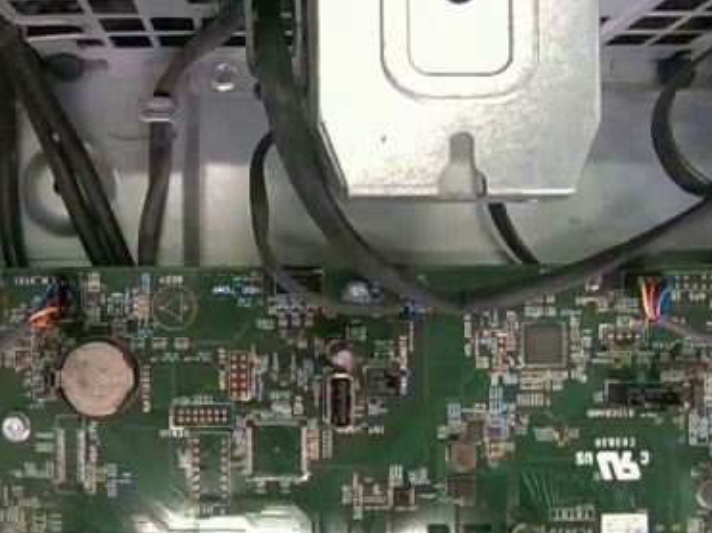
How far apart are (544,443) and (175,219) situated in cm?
12.2

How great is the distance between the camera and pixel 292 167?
14.3 cm

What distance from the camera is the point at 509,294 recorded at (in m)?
0.208

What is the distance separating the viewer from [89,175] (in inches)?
8.33

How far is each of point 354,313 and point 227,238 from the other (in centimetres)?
4.4

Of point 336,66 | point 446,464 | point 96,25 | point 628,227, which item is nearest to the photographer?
point 336,66

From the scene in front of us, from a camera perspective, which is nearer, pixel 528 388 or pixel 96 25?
pixel 96 25

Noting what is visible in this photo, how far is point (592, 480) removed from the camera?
218 millimetres

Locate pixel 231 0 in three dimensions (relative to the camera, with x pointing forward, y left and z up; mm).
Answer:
(180, 30, 63)

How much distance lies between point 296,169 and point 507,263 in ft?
0.340

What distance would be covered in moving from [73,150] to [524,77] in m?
0.132

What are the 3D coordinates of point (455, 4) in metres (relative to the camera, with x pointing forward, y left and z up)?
(0.134, -0.017, 0.045)

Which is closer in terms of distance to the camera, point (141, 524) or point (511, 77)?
point (511, 77)

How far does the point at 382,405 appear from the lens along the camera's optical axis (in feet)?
0.695

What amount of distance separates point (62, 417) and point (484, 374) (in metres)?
0.117

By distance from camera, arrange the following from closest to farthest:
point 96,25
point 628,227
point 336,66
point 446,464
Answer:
point 336,66
point 96,25
point 446,464
point 628,227

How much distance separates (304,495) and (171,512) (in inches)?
1.45

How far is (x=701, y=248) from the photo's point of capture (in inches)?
9.26

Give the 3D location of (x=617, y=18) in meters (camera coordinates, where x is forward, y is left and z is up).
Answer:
(0.205, -0.066, 0.063)

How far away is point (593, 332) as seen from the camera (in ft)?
0.721

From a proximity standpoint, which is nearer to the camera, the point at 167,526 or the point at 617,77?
the point at 167,526

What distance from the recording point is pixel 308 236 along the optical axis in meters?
0.222

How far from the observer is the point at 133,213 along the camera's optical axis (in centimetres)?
22.0
